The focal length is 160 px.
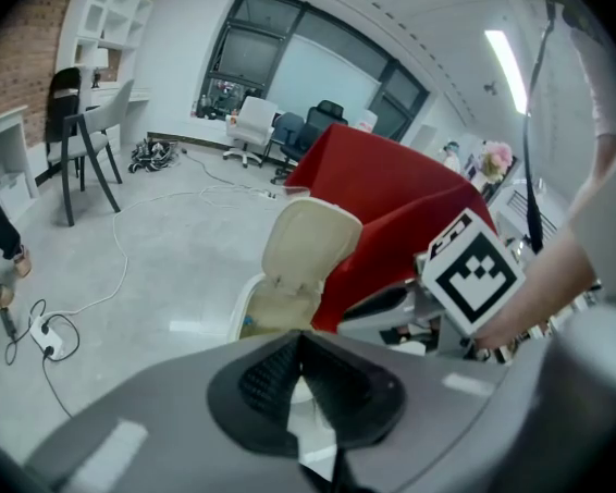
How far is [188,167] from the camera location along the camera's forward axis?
1370 mm

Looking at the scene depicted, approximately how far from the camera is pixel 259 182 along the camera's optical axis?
5.656ft

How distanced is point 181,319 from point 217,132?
98.89 inches

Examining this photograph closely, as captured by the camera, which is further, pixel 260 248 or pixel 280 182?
pixel 280 182

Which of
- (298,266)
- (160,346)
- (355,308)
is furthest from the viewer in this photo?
(160,346)

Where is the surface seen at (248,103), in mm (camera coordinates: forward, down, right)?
(1712, -1913, -761)

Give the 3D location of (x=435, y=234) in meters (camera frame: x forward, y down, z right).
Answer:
(0.202, -0.018, 0.181)

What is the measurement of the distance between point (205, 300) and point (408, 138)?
4020 millimetres

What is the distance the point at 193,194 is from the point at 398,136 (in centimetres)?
379.2

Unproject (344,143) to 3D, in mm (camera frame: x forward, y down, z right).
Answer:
(460, -321, 116)

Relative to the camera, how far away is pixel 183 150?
5.154ft

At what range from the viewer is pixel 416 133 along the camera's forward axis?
253.4cm

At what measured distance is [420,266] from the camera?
159mm

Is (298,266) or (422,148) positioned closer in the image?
(298,266)

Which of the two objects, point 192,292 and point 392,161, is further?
point 192,292

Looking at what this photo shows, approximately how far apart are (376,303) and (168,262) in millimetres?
921

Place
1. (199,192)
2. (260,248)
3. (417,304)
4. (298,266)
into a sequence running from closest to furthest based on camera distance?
(417,304)
(298,266)
(260,248)
(199,192)

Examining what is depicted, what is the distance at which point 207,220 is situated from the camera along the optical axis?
990 millimetres

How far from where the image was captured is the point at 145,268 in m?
0.59

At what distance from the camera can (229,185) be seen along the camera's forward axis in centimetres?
141.2

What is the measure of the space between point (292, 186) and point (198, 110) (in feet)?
7.85

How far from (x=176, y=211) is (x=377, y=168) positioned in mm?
1194

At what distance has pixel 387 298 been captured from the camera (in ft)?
0.67
